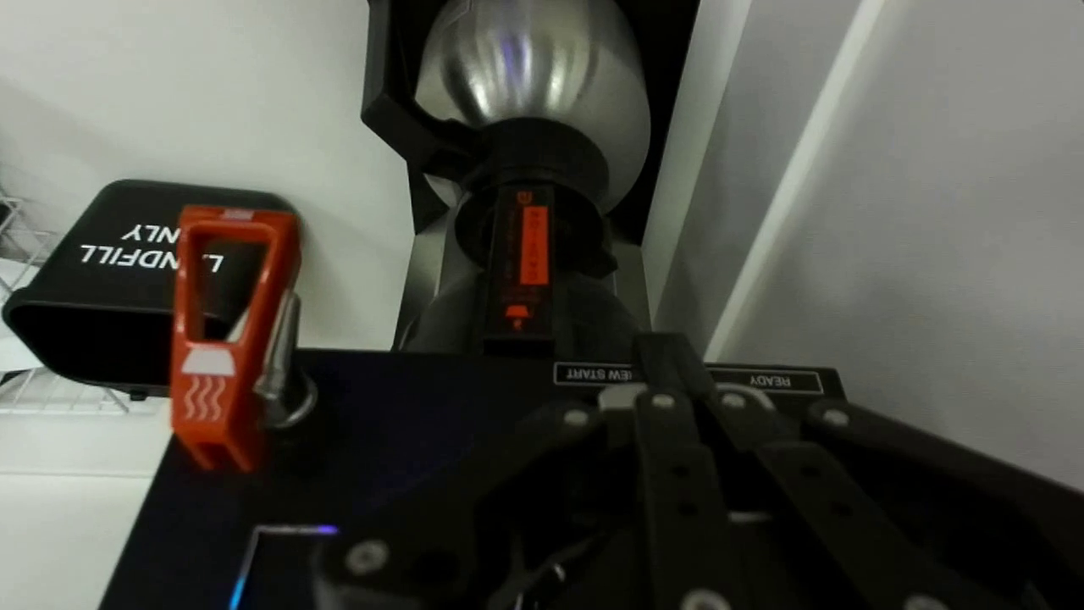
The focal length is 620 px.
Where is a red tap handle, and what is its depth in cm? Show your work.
Location: (216, 371)
Edge pixels: (225, 465), (241, 209)
Size in the image = √((241 - 225)² + (465 - 209)²) = 256 px
Physical size ≈ 6.5 cm
Depth = focal length · physical size / size in the image = 620 · 6.5 / 256 = 15.7 cm
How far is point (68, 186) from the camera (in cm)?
60.1
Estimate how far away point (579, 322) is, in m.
0.296
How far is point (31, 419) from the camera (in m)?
0.789
